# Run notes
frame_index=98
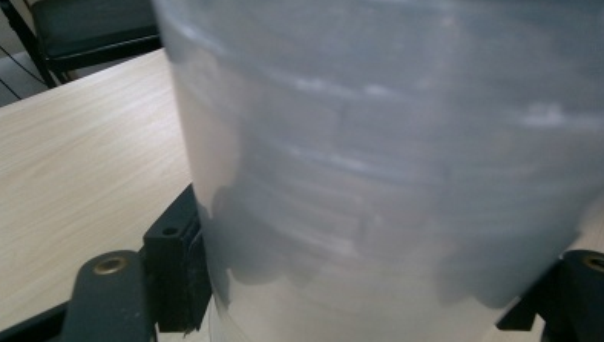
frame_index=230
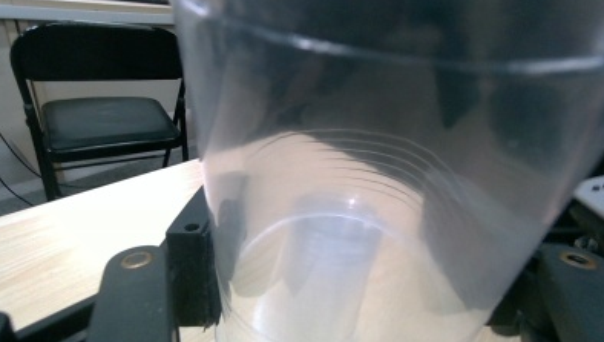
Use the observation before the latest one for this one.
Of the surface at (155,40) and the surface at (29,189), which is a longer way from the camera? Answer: surface at (155,40)
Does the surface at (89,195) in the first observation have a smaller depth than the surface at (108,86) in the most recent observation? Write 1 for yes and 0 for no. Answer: 1
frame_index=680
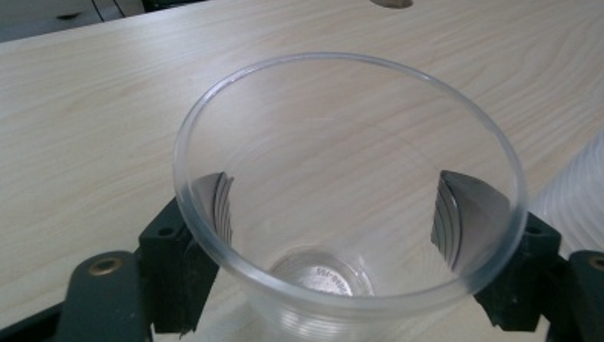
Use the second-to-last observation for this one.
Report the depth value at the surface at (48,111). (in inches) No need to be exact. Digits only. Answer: 43
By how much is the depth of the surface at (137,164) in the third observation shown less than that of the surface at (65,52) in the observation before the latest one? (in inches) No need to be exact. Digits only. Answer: 26
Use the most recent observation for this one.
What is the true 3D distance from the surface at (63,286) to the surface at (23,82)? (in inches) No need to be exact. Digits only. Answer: 7
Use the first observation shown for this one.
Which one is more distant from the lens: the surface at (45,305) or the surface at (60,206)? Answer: surface at (60,206)
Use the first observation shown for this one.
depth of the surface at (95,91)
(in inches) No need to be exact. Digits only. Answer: 13
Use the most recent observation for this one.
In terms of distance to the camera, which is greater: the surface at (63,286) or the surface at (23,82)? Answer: surface at (23,82)
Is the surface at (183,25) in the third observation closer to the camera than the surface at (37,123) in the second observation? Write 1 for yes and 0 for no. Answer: 1
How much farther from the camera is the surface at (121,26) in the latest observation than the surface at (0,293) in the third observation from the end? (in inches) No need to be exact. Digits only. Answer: 4
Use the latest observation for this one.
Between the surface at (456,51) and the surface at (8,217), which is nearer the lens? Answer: surface at (8,217)
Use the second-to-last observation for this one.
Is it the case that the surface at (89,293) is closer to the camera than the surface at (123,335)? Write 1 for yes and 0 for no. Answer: 0
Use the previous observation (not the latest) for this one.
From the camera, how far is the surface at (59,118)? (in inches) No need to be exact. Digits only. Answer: 42
